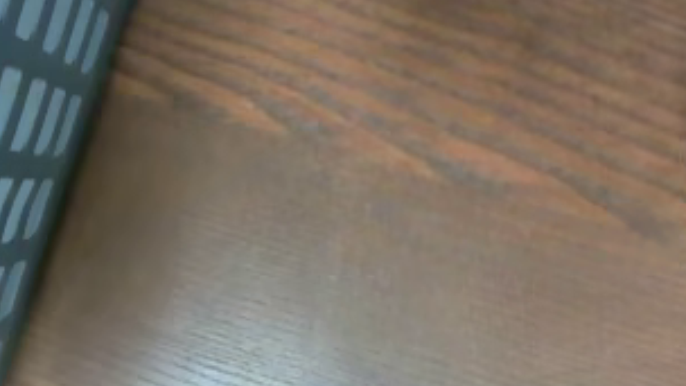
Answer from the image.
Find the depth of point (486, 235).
34.3 centimetres
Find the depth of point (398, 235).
34.5 centimetres
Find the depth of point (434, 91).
34.7 centimetres
